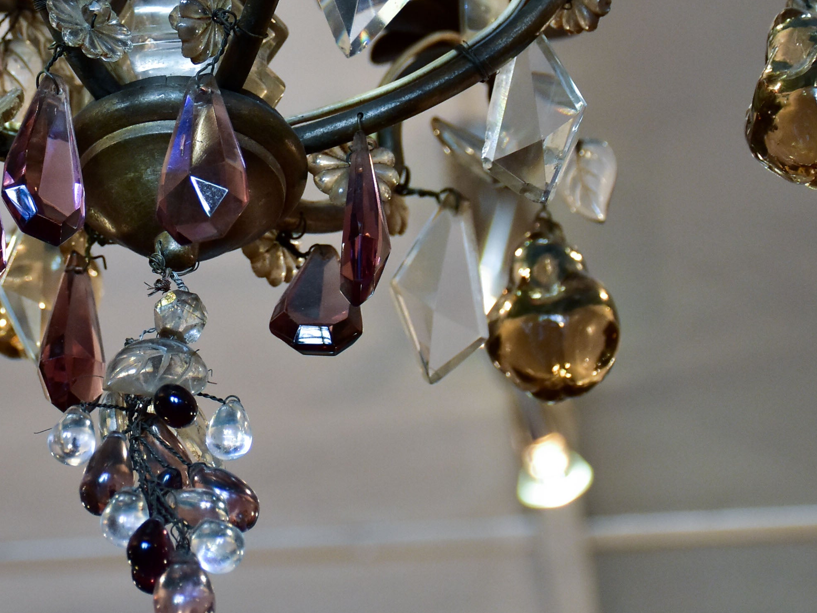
The depth of the pink glass bead located at (364,227) is 628 mm.
Measured along its longest side, the pink glass bead located at (364,227) is about 45 mm.
